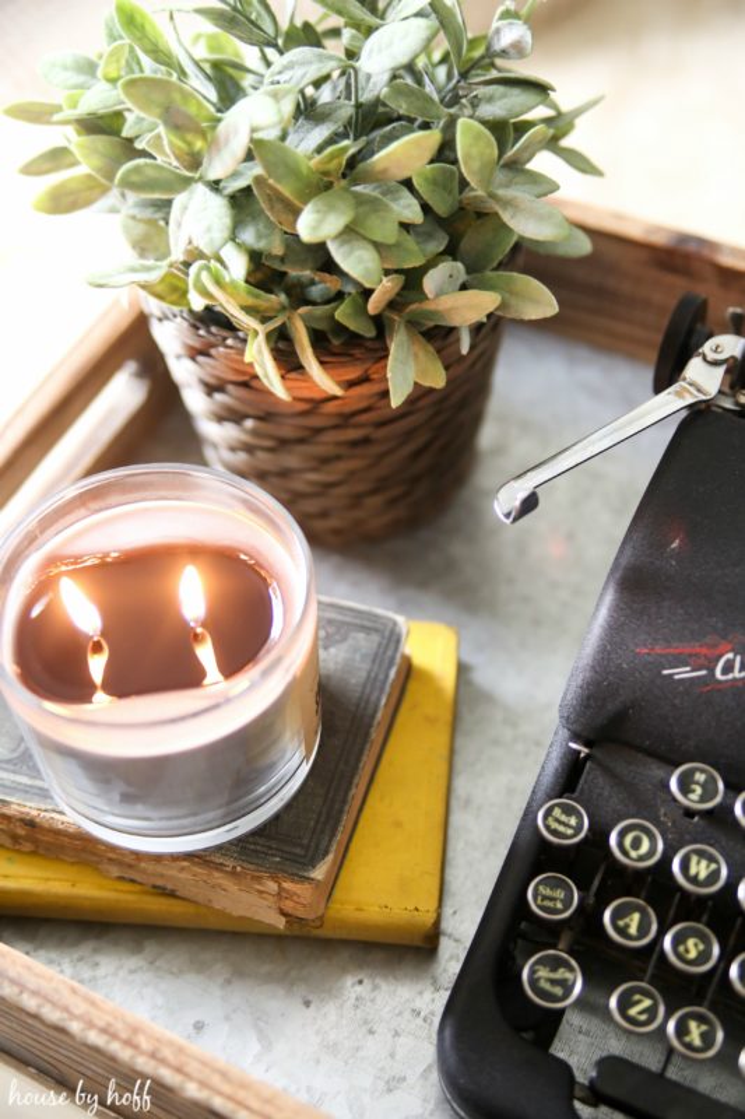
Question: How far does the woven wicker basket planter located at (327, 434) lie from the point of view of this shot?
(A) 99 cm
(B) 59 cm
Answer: B

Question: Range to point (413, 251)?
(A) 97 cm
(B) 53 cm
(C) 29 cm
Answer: B

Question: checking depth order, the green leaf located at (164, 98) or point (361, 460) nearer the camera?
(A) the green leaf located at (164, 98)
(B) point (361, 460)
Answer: A

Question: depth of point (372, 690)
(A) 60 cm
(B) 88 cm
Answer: A

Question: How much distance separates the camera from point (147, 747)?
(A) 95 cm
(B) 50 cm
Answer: B

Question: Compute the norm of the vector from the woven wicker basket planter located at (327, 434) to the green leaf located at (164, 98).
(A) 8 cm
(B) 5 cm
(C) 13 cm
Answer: C

